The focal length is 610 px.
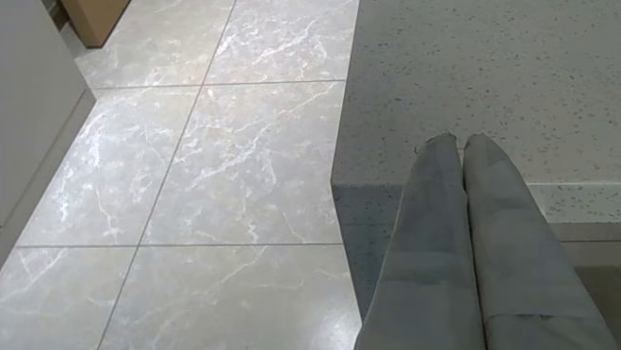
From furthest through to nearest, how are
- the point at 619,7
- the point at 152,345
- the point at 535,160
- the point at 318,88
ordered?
the point at 318,88 > the point at 152,345 > the point at 619,7 > the point at 535,160

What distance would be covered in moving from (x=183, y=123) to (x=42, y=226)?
0.453 m

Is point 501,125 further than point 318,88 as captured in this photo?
No

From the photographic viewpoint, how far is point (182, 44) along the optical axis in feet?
6.904

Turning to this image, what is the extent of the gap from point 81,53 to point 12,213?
0.769 m

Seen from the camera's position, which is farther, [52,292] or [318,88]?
[318,88]

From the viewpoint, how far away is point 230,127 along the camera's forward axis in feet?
5.773

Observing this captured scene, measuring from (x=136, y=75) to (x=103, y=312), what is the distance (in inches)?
34.79

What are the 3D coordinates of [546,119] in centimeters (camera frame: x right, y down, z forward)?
(16.3, -3.9, 40.3)

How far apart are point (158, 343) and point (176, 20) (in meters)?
1.281

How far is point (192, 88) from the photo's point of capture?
1908 millimetres

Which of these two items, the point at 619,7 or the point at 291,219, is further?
the point at 291,219

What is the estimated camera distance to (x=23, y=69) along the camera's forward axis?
5.299 ft

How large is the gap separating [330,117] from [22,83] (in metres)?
0.764

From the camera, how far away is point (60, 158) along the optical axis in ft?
5.748

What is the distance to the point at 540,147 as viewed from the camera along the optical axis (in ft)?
1.266

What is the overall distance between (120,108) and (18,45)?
1.161 feet

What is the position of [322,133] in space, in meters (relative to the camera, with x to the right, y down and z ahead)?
(0.042, -0.113, 1.676)

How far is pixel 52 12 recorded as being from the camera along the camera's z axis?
2.129 m

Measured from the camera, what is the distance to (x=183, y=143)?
5.700 ft

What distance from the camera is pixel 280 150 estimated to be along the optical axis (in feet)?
5.438

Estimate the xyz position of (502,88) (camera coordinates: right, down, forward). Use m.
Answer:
(0.141, -0.064, 0.432)

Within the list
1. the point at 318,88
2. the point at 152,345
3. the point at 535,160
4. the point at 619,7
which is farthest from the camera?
the point at 318,88
